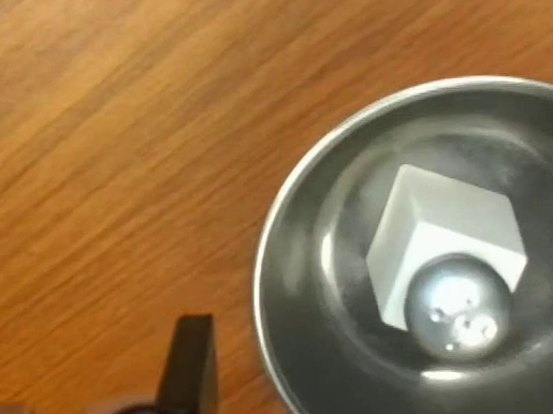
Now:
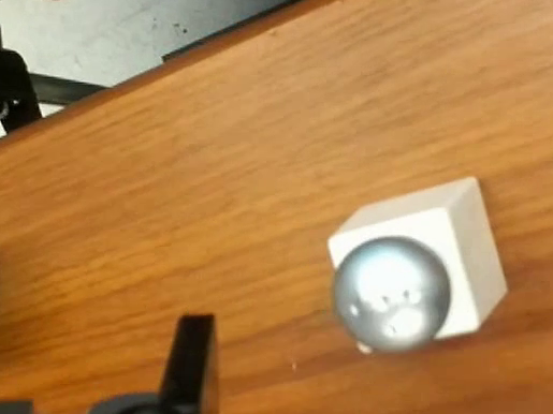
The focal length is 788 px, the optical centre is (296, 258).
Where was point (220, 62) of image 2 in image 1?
out of view
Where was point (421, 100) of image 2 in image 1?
out of view
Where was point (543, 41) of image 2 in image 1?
out of view
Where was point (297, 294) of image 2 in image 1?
out of view
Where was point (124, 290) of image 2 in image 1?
out of view
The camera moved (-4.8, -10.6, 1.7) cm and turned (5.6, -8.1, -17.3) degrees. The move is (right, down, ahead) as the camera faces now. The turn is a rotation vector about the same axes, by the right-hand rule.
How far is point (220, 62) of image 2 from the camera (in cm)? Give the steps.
Same point in image 1: out of view, so can't triangulate
Depth ~ 25.5 cm
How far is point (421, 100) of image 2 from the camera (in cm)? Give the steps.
Same point in image 1: out of view, so can't triangulate
Depth ~ 23.6 cm
